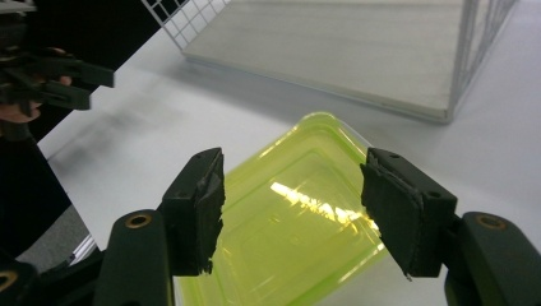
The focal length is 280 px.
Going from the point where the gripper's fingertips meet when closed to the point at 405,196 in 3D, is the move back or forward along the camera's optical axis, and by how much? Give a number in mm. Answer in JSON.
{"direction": "back", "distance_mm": 37}

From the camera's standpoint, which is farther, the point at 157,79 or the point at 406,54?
the point at 157,79

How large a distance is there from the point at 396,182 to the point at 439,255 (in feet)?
0.070

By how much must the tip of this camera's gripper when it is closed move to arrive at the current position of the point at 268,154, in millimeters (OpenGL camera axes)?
(-10, 5, -102)

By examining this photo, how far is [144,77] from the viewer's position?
1.566 feet

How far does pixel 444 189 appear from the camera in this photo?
72 millimetres

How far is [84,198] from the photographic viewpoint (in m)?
0.356

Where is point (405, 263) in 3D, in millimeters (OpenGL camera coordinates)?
(37, -31, -76)

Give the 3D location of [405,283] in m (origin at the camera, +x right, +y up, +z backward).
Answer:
(0.087, -0.084, -0.177)

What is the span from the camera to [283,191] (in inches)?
9.73

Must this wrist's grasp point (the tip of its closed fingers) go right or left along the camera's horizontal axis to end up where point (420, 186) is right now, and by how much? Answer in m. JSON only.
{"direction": "right", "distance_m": 0.031}

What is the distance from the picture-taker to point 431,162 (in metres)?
0.211

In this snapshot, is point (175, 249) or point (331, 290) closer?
point (175, 249)

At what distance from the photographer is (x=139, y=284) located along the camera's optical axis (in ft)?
0.160

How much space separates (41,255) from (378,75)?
1.596 metres

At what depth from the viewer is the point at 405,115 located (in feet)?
0.791

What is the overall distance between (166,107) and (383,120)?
0.965 ft

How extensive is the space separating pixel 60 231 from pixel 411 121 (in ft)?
4.976

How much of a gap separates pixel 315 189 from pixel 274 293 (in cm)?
8.8

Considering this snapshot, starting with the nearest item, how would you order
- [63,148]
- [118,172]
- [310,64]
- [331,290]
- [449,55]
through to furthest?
[331,290] < [449,55] < [310,64] < [118,172] < [63,148]

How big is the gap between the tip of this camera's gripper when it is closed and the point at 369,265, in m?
0.121

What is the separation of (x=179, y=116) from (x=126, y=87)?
0.585 feet

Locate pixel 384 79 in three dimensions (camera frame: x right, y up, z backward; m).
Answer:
(0.105, 0.067, -0.252)

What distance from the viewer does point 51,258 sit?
1.279 meters

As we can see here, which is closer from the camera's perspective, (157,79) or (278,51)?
(278,51)

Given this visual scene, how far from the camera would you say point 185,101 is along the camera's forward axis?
387mm

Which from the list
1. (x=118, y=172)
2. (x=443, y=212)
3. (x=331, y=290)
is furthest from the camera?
(x=118, y=172)
